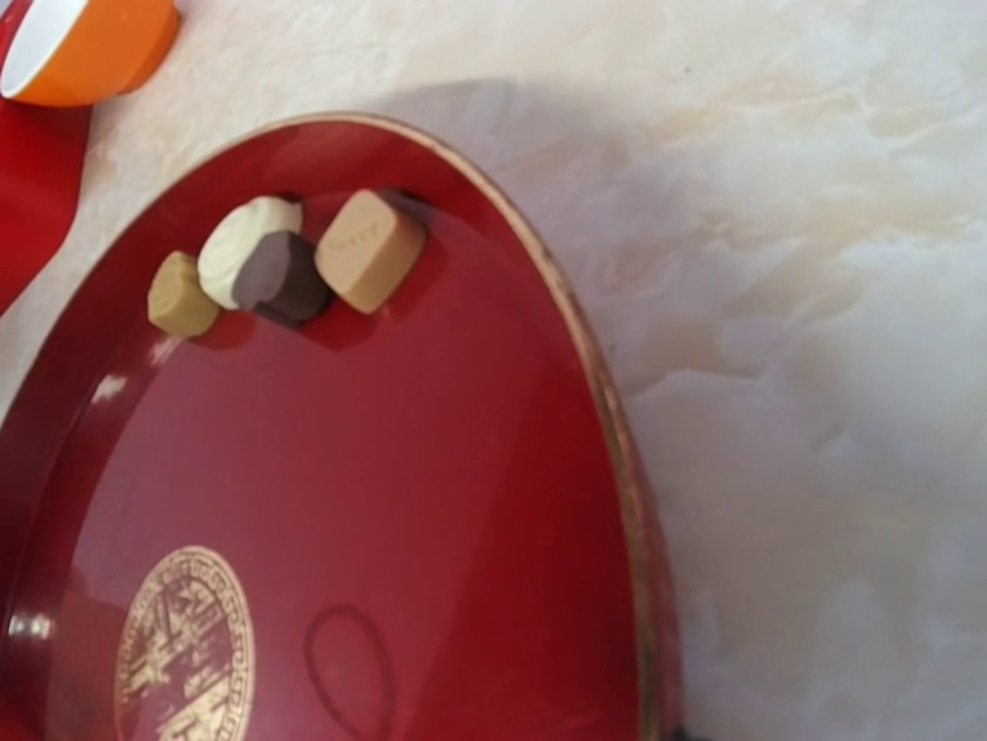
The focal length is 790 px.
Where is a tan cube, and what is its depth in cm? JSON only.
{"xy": [372, 246], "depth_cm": 18.3}
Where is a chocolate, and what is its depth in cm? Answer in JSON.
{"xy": [279, 284], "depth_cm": 19.2}
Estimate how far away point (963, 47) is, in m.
0.132
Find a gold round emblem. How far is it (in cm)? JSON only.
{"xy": [182, 687], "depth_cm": 19.1}
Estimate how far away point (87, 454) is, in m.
0.268
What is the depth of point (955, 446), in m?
0.113
